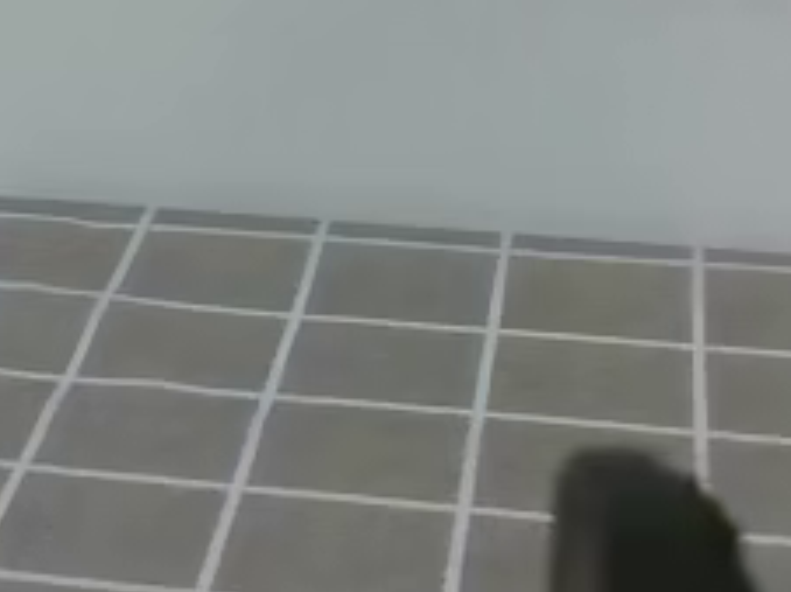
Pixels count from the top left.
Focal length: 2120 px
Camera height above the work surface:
25.4 cm.
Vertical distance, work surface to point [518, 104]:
3.8 cm.
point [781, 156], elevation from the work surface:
2.8 cm.
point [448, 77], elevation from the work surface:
4.4 cm.
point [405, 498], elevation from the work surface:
0.0 cm.
